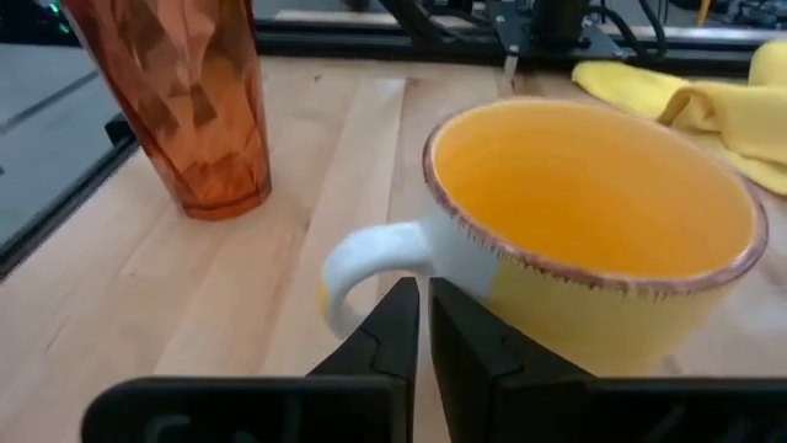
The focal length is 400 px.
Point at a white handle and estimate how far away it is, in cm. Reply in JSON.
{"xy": [381, 247], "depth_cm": 11.0}
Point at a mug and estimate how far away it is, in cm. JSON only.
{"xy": [592, 227], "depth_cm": 13.8}
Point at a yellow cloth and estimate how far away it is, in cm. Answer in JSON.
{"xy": [731, 116], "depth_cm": 29.7}
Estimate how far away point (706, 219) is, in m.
0.10
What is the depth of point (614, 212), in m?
0.13
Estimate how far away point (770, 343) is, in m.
0.18
